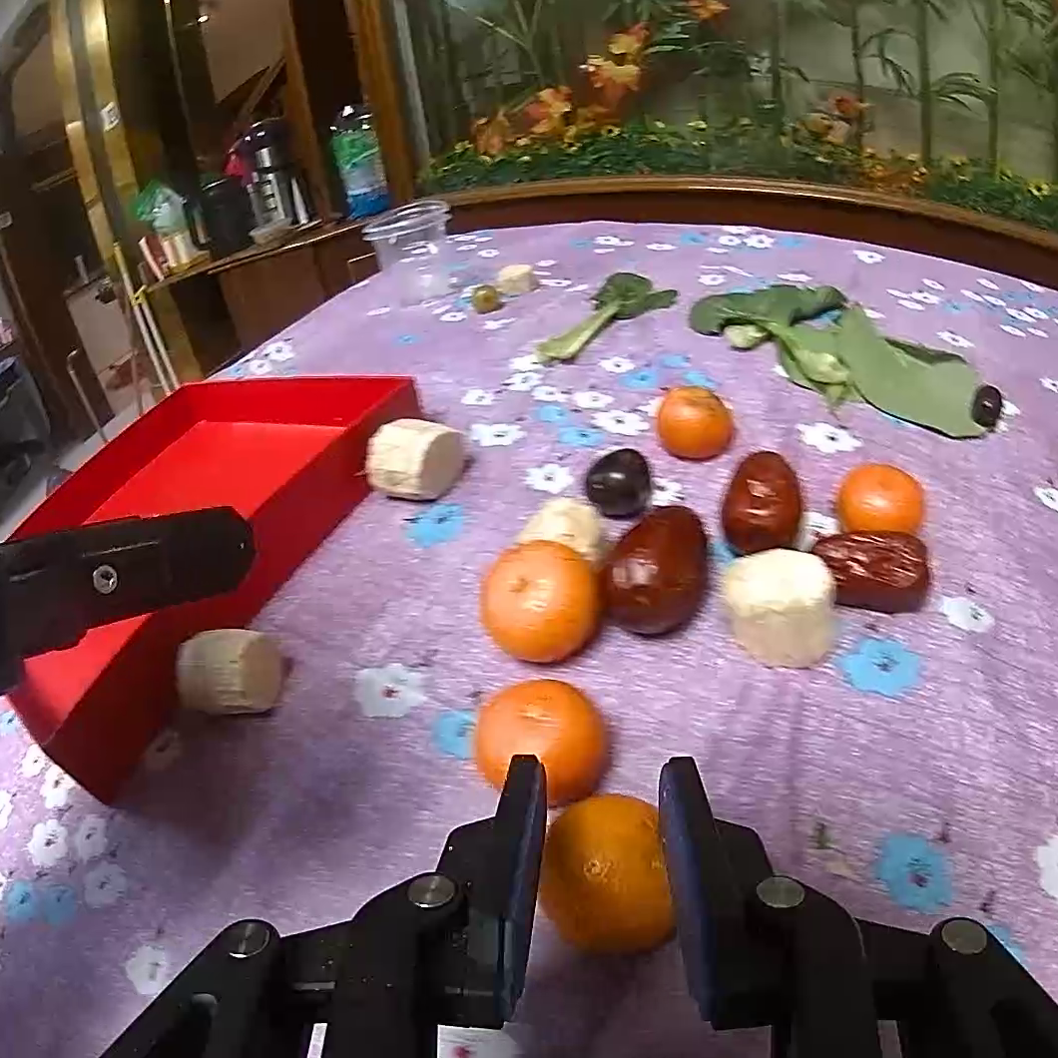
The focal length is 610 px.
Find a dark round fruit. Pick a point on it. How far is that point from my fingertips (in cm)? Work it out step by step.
Where the fingertips would meet: pixel (600, 783), depth ~ 12.9 cm
Dark round fruit: pixel (618, 482), depth ~ 22.3 cm
Forward = object depth - fingertip depth = 22.3 - 12.9 = 9.4 cm
Right of the fingertips ~ 0.7 cm
Down from the fingertips ~ -8.5 cm
Total distance = sqrt(forward**2 + right**2 + down**2) = sqrt(9.4**2 + 0.7**2 + (-8.5)**2) = 12.7 cm
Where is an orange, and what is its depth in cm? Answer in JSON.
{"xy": [602, 883], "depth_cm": 11.6}
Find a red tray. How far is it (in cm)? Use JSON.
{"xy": [274, 450], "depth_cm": 31.1}
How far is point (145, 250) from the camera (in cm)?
130.9
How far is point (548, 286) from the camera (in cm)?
46.3
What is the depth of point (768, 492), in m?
0.197
